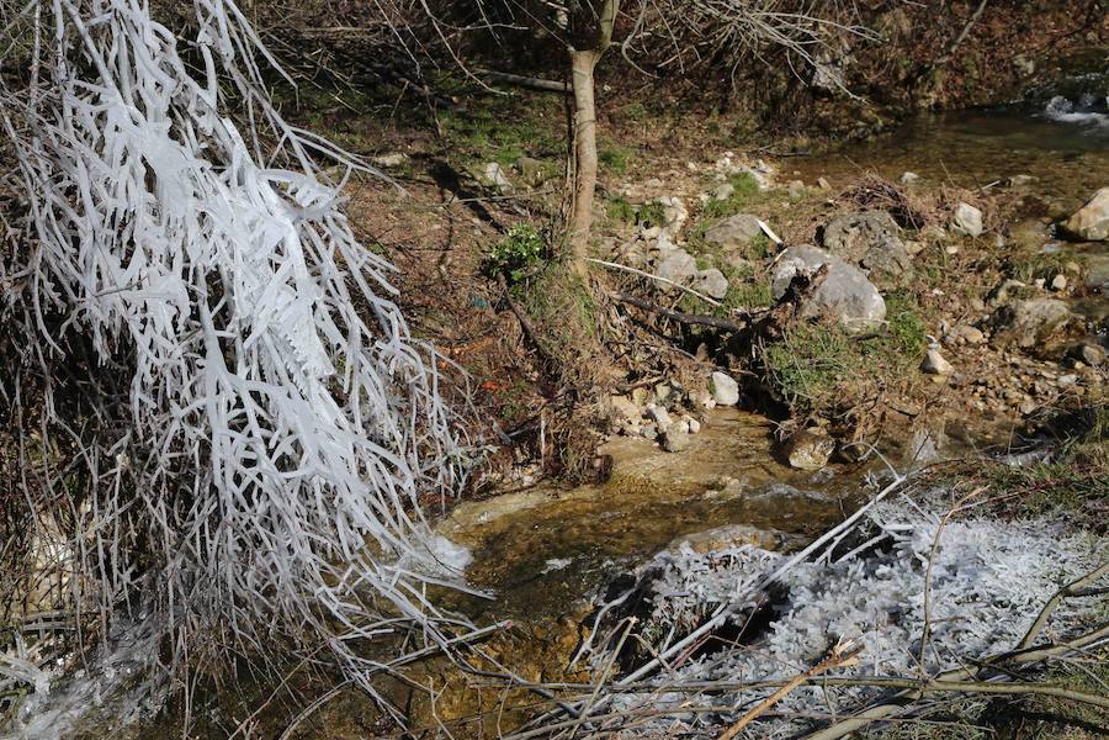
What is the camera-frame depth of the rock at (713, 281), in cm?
651.6
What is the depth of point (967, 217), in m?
7.223
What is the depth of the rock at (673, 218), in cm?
744.5
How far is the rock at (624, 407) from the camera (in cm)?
591.0
